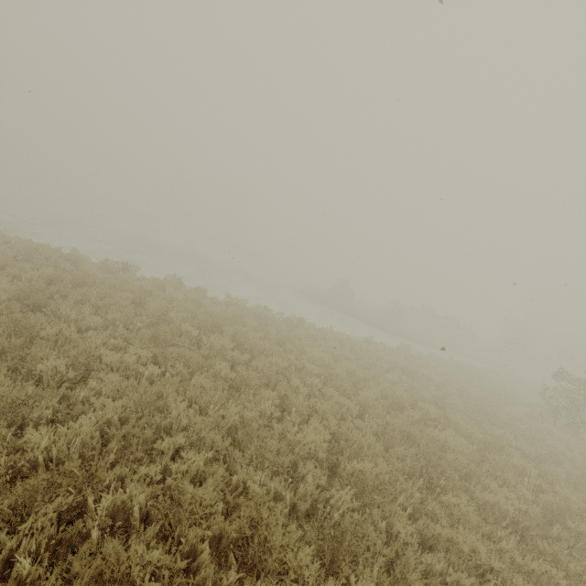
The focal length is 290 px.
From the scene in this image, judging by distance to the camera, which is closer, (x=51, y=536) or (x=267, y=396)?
(x=51, y=536)

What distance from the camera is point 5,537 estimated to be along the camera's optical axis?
8.57 ft

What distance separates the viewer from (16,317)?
551 cm

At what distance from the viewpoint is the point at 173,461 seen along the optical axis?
4488 mm

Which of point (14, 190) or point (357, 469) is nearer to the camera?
point (357, 469)

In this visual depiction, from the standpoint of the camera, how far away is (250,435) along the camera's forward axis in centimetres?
543

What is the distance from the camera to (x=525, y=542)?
5141mm

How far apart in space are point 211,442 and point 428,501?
3819 mm

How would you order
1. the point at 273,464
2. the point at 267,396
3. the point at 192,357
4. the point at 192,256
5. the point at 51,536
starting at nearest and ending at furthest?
the point at 51,536, the point at 273,464, the point at 267,396, the point at 192,357, the point at 192,256

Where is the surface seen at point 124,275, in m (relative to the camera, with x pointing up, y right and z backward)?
(0.72, -6.75, -11.77)

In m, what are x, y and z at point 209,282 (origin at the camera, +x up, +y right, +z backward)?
(0.70, -5.59, -19.55)

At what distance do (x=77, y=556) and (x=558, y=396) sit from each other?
55.7 feet

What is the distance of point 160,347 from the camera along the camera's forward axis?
7215mm

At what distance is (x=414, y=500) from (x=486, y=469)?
11.6 ft

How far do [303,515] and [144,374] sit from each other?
162 inches

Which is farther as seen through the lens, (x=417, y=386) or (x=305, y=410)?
(x=417, y=386)

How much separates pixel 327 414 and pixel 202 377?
2.85 meters

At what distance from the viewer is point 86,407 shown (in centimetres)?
439

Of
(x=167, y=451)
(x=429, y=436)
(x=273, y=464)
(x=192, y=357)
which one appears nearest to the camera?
(x=167, y=451)

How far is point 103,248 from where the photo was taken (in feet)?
58.8

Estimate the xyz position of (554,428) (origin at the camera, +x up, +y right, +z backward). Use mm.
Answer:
(-5308, 10274, -11516)

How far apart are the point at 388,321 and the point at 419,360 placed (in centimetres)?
1308

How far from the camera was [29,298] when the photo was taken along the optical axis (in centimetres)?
721
